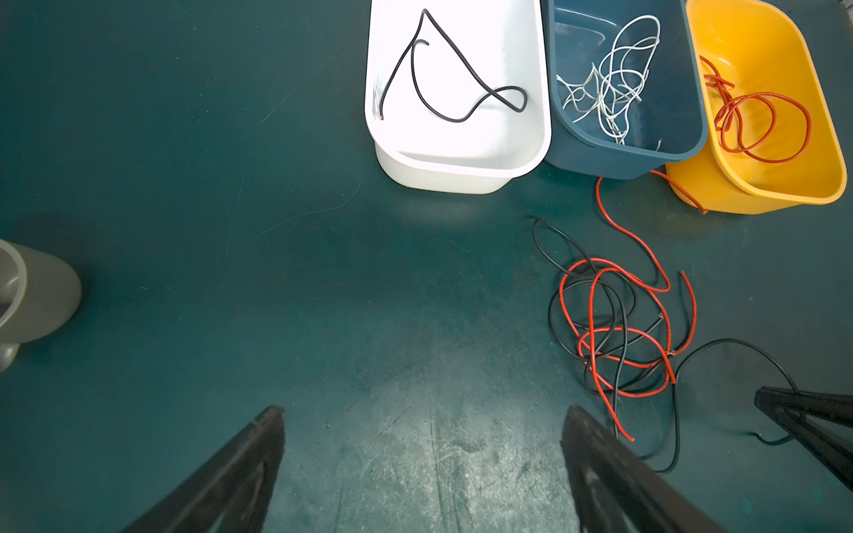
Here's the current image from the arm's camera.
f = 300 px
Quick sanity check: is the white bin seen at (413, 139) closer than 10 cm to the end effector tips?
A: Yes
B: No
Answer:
B: No
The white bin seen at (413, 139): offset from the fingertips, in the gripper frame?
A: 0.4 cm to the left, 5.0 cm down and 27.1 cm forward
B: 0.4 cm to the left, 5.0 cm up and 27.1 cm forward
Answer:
B: 0.4 cm to the left, 5.0 cm up and 27.1 cm forward
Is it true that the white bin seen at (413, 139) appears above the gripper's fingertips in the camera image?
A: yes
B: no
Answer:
A: yes
